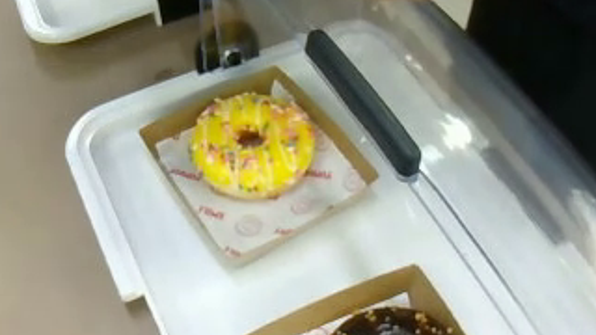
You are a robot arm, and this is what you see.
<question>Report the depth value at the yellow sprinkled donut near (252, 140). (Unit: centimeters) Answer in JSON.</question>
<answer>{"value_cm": 50.7}</answer>
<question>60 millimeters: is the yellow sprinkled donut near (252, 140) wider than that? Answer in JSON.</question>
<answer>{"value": true}</answer>
